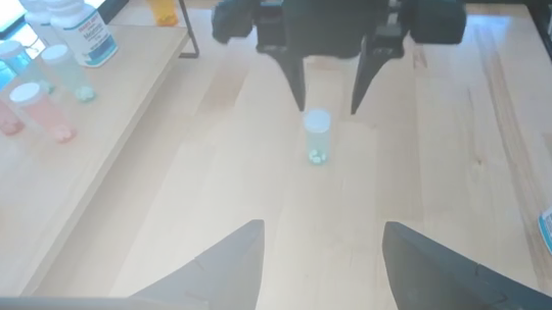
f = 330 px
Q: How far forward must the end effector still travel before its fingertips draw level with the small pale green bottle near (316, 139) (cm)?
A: 23.2
